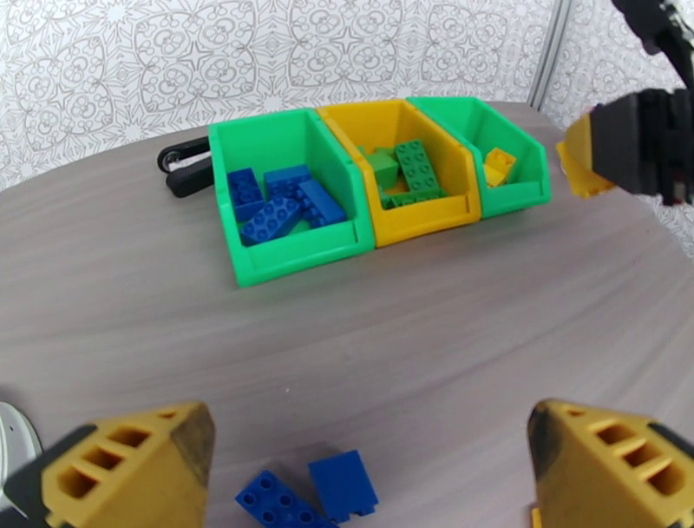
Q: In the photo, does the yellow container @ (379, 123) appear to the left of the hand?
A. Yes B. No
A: B.
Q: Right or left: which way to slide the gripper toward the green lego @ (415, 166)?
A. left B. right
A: B.
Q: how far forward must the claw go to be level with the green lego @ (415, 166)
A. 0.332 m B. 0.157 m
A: A.
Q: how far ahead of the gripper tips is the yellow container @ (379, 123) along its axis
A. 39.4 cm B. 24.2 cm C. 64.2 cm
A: A.
